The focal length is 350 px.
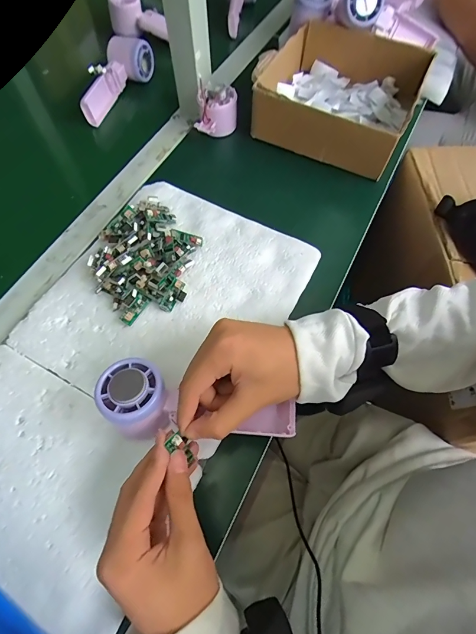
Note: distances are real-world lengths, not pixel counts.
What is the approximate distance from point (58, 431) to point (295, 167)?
433 millimetres

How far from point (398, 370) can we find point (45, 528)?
0.335m

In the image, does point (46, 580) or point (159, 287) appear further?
point (159, 287)

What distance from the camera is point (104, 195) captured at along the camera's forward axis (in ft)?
1.538

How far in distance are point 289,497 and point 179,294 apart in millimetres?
287

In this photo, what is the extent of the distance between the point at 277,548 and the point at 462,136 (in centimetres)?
89.4

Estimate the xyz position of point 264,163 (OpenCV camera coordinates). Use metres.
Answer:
(0.037, -0.217, 0.492)

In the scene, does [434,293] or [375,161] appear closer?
[434,293]

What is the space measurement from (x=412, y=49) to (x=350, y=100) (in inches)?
3.83

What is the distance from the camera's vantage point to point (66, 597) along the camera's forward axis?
0.887 feet

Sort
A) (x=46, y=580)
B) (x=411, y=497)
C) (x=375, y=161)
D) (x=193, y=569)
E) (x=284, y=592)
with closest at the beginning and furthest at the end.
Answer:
(x=193, y=569)
(x=46, y=580)
(x=411, y=497)
(x=284, y=592)
(x=375, y=161)

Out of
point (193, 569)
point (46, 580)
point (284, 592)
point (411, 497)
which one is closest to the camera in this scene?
point (193, 569)

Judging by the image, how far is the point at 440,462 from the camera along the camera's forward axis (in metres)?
0.395

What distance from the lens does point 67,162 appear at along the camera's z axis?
0.823 metres

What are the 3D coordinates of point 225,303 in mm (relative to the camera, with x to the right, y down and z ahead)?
(-14, -15, 388)

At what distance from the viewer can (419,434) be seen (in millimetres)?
440

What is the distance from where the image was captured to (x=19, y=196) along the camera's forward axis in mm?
779

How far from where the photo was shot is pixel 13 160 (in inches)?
29.62

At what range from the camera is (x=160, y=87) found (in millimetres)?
592

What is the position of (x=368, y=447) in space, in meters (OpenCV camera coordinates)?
(0.165, 0.164, 0.441)

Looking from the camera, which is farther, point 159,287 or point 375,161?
point 375,161

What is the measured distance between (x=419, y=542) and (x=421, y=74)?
56.9 cm

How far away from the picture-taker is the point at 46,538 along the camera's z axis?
0.944 ft
